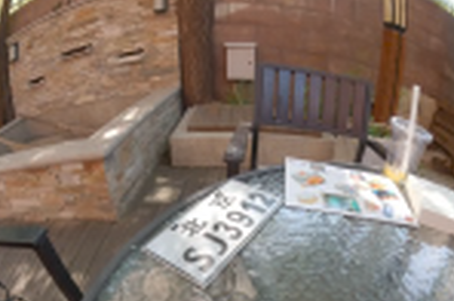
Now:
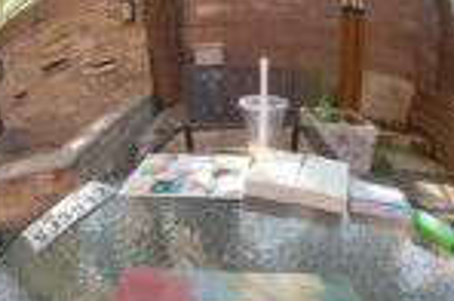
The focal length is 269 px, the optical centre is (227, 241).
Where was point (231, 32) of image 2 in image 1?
[264, 33]
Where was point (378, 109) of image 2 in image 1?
hidden
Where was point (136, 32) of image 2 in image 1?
[167, 23]
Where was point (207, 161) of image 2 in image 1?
[356, 177]
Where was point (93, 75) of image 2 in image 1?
[117, 64]
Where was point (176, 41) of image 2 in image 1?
[207, 37]
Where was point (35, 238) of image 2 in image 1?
[184, 257]
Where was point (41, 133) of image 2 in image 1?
[56, 122]
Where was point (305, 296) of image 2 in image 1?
out of view
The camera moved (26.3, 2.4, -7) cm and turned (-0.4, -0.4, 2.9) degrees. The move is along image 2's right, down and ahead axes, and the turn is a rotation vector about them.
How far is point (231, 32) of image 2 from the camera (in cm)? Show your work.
Same point in image 1: (264, 33)
Lens distortion: too large to triangulate
Depth by eye ~ 235.8 cm
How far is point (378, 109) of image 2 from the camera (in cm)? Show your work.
Same point in image 1: hidden, so can't triangulate
Depth by eye ~ 264.5 cm
